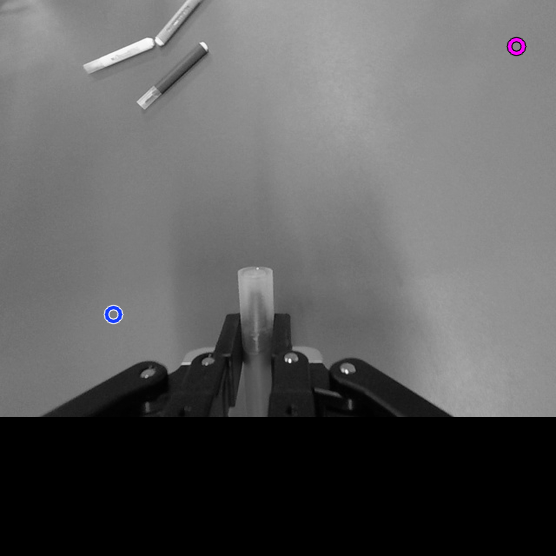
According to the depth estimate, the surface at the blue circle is three hundred ninety-four millimetres from the camera.
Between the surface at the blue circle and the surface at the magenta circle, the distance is five hundred thirty-nine millimetres.
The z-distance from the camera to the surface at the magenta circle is three hundred fifty-five millimetres.
